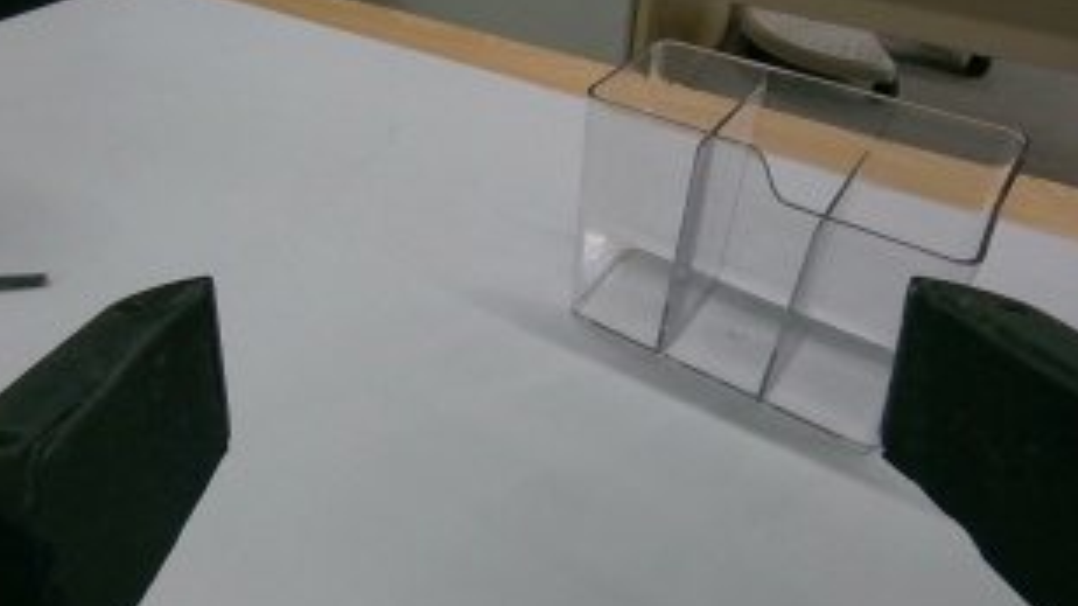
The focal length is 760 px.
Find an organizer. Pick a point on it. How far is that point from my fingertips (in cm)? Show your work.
Where the fingertips would meet: at (544, 320), depth ≈ 11.2 cm
Organizer: at (803, 211), depth ≈ 23.0 cm
Forward = object depth - fingertip depth = 23.0 - 11.2 = 11.8 cm
Right of the fingertips ≈ 8.8 cm
Down from the fingertips ≈ -2.4 cm
Distance = √(forward² + right² + down²) = √(11.8² + 8.8² + (-2.4)²) = 14.9 cm
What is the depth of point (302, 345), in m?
0.30
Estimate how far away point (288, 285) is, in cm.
33.2
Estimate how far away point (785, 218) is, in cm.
23.4
